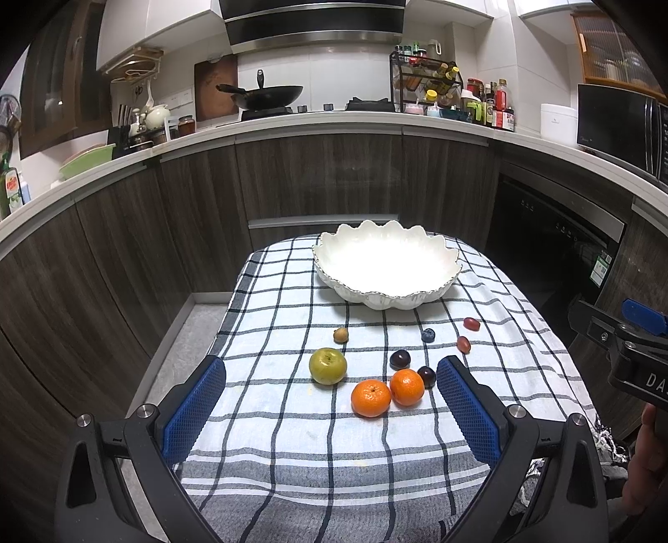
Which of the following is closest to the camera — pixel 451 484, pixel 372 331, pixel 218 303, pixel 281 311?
pixel 451 484

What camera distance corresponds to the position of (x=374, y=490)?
200 mm

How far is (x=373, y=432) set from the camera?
254 millimetres

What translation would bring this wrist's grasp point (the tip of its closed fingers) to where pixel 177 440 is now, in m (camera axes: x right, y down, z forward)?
(-0.049, 0.016, -0.070)

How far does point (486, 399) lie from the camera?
7.1 cm

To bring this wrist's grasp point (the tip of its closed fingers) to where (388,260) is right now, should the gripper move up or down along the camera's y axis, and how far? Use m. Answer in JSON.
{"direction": "up", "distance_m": 0.089}

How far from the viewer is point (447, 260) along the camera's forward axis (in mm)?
474

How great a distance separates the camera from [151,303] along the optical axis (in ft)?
2.73

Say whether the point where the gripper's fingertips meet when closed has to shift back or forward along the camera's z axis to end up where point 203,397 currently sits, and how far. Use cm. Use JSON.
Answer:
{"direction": "back", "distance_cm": 4.8}

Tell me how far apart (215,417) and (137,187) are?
894 millimetres

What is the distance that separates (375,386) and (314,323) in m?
0.17

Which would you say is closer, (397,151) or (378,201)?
(397,151)

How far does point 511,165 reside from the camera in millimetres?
678

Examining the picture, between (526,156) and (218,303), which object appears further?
(218,303)

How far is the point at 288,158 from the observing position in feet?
2.67

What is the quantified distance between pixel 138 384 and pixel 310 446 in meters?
0.83

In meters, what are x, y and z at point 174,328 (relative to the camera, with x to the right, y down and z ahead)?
(-0.707, 0.198, 0.988)

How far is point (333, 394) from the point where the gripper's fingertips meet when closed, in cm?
20.0

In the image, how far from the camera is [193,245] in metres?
1.01

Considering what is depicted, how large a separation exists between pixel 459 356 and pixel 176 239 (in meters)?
1.14

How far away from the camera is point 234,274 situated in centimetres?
109.9

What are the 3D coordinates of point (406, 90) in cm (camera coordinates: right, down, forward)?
(39.4, -101.6, 102.0)

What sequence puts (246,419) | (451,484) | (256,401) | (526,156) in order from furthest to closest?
(526,156), (256,401), (246,419), (451,484)

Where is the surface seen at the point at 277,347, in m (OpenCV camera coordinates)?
(-0.081, 0.095, 0.370)

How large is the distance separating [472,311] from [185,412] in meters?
0.46

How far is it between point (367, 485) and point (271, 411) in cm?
14.5

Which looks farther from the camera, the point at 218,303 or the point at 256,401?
the point at 218,303
